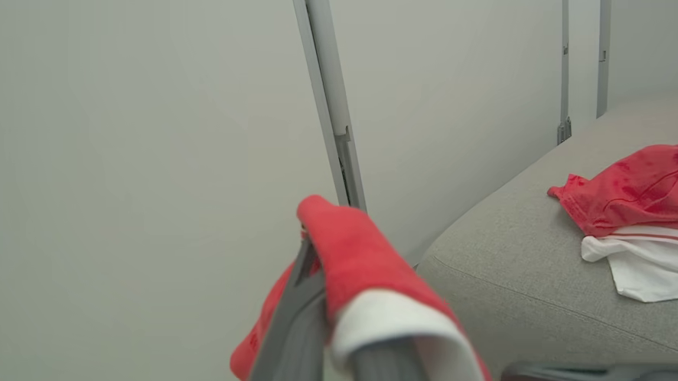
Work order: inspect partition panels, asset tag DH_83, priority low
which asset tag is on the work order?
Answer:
DH_83
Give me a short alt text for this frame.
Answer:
A gripper holds a red and white piece of fabric beside a grey upholstered surface with more cloth on it.
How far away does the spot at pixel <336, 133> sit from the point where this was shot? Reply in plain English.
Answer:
Roughly 75.6 centimetres.
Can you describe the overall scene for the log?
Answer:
A grey gripper in the foreground is holding a red cloth item with a white edge. To the right, a grey padded surface has a crumpled red and white cloth lying on it. Pale panels with grey metal strips between them form the background.
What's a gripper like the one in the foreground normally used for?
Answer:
It's used to grasp, hold and move objects.
